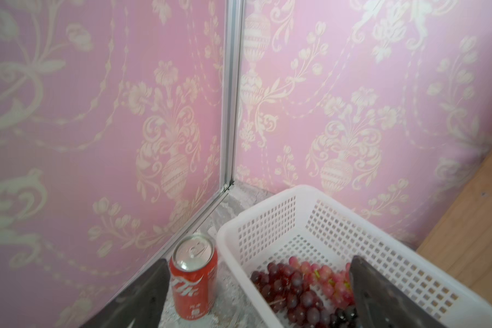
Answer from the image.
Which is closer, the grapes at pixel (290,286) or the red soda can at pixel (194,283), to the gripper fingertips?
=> red soda can
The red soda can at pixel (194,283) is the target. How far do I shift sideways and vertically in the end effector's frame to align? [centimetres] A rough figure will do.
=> 8 left; 15 down
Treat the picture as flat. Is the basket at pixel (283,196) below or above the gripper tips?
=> above
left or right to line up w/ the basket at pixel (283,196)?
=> right
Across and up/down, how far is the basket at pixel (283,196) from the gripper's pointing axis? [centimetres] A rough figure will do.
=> 5 right; 16 down
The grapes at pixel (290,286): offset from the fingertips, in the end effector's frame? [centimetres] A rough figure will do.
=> 5 right; 21 down; 11 forward
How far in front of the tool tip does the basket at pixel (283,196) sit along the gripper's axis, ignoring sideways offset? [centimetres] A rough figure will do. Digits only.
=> 27
